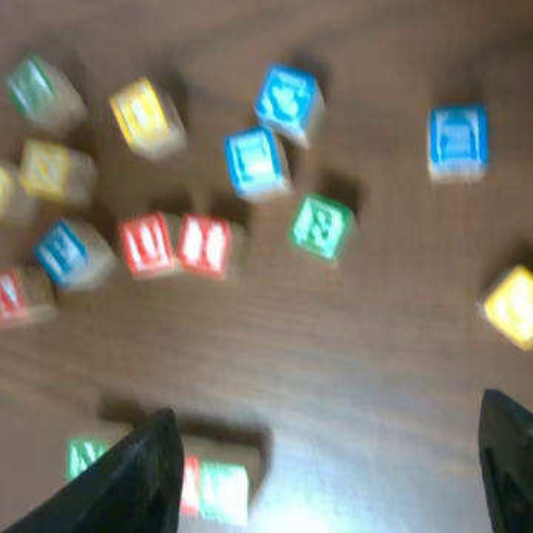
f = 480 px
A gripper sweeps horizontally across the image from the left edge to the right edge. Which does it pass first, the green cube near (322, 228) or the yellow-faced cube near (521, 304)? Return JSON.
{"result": "the green cube"}
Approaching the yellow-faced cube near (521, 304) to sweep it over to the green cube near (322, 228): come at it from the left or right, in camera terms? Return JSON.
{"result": "right"}
